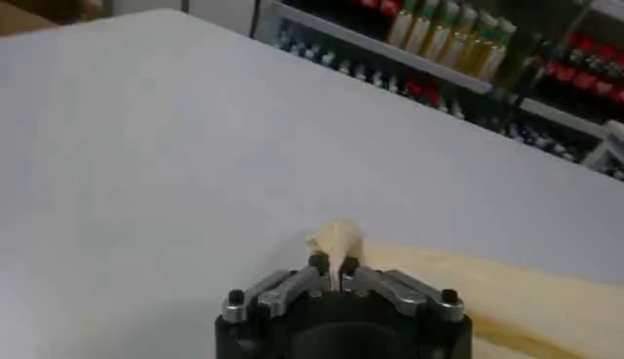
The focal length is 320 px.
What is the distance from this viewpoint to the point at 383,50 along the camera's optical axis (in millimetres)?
1153

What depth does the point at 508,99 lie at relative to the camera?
1.151 meters

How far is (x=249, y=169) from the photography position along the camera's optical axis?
0.266 meters

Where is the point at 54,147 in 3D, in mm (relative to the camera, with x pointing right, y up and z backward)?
(-180, 25, -222)

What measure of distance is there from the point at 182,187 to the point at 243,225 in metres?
0.053

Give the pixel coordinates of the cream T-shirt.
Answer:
(507, 294)

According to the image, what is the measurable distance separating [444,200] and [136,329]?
274 millimetres

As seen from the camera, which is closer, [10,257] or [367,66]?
[10,257]

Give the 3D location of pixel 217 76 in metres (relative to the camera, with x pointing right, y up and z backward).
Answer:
(-0.111, 0.125, -0.375)

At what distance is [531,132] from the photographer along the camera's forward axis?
1.284 m

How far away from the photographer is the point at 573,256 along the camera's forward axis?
313 mm

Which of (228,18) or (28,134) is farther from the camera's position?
(228,18)

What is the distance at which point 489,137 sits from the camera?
1.588ft

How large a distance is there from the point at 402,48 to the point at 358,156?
3.311 ft

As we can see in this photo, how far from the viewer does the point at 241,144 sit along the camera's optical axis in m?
0.289

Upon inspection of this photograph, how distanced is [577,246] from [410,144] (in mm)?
199

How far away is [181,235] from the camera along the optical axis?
199mm

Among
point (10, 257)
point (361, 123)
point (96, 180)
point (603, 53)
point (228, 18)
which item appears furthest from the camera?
point (228, 18)
